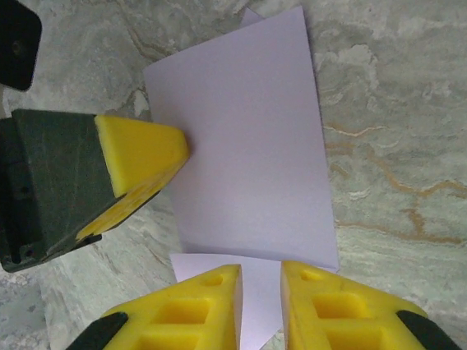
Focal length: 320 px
What is the projected distance from the fingertips to the paper at x=249, y=140 along the approach direction?
Answer:
7.2 centimeters
How far laterally do the gripper fingers have to travel to be aligned with the paper at x=249, y=140?
Answer:
left: 0.5 centimeters
